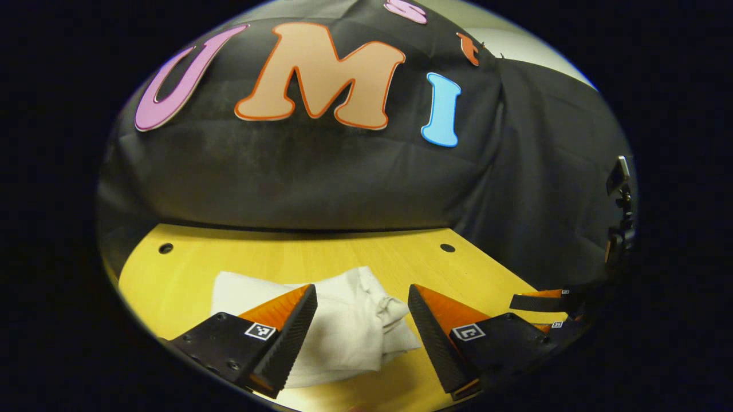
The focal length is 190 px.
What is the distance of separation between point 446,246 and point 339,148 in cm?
43.0

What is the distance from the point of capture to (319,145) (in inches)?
13.33

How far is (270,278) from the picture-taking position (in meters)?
0.31

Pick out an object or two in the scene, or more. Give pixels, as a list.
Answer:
- yellow wood-grain worktop (343, 257)
- white cloth trousers (350, 325)

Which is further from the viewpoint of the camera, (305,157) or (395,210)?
(395,210)

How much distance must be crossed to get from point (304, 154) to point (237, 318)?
0.34 m

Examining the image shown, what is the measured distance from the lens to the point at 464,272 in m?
0.40

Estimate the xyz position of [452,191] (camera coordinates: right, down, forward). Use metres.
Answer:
(0.264, -0.059, 0.511)

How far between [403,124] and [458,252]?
16.92 inches

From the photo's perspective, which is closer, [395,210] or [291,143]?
[291,143]

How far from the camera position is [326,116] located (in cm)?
31.2

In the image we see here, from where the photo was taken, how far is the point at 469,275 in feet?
1.26

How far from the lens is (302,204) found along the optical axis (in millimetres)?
389

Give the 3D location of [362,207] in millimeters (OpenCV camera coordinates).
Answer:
(-7, -4, 435)

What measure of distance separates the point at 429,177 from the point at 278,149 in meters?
0.37

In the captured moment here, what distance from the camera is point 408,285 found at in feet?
1.13

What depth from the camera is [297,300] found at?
0.11 meters

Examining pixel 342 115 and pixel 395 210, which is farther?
pixel 395 210
